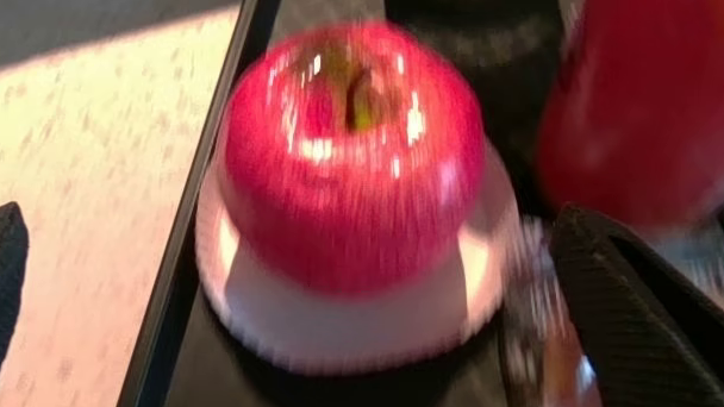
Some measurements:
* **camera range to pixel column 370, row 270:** 23 centimetres
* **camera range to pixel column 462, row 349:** 26 centimetres
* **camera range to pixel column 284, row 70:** 22 centimetres
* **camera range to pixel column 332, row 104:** 22 centimetres
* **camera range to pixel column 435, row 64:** 23 centimetres
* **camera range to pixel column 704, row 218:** 27 centimetres
